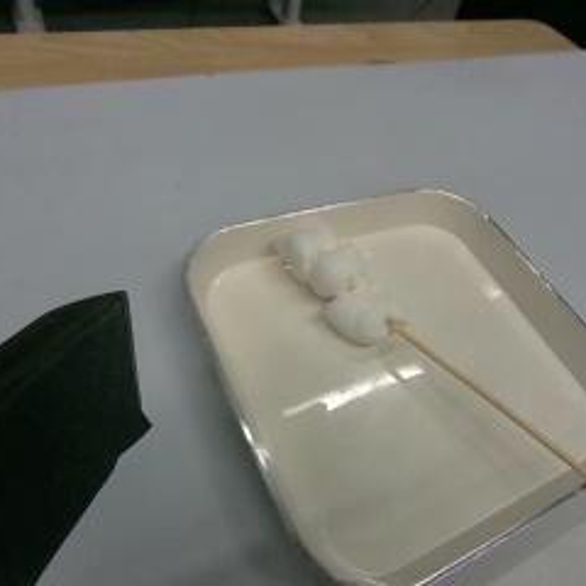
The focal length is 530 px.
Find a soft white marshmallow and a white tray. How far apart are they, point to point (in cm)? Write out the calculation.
Soft white marshmallow: at (360, 311), depth ≈ 21.5 cm
White tray: at (408, 479), depth ≈ 18.7 cm
Difference across the image ≈ 6.1 cm
Depth difference = 21.5 - 18.7 = 2.8 cm
Total distance = √(difference across the image² + depth difference²) = √(6.1² + 2.8²) = 6.7 cm
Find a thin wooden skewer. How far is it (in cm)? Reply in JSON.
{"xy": [394, 325], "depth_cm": 21.5}
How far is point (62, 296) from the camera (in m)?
0.207
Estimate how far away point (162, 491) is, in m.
0.169
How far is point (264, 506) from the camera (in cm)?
17.3
